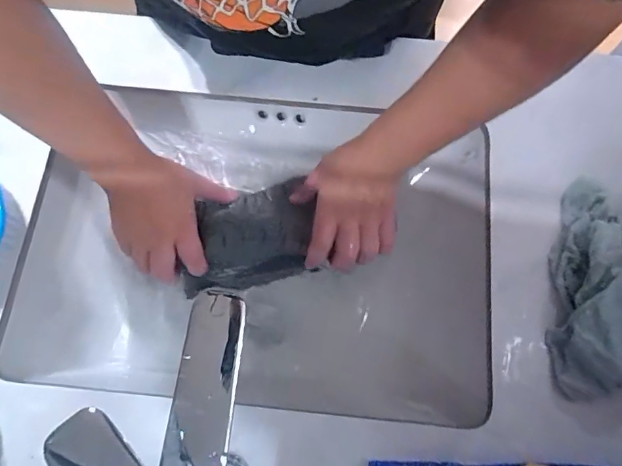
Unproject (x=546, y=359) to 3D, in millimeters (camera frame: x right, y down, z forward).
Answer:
(205, 110, 380)

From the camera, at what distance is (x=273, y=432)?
1.196 ft

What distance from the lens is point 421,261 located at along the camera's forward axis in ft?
1.59

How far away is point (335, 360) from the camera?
0.51 m

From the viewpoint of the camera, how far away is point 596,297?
1.175 ft

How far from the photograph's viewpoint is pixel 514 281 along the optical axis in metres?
0.49

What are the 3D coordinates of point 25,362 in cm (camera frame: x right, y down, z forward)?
(-27.5, 12.5, 42.3)

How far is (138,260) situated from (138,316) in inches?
3.07

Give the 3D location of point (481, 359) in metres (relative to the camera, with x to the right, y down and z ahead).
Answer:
(0.153, 0.113, 0.391)

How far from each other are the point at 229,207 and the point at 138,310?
0.16 meters

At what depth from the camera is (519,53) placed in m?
0.32

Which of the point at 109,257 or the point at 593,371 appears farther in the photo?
the point at 109,257

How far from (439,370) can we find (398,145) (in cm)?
22.0

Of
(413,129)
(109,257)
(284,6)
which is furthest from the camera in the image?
(109,257)

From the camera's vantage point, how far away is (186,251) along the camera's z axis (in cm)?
45.5

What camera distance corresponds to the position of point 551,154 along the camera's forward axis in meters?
0.53

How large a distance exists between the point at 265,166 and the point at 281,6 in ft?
0.78

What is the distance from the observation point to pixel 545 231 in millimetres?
494

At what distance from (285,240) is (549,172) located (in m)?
0.32

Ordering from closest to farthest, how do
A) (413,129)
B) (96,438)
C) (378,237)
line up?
(96,438), (413,129), (378,237)

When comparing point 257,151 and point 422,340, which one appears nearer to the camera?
point 422,340

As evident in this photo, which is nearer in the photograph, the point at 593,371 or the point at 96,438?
the point at 96,438

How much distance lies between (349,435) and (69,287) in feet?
1.06
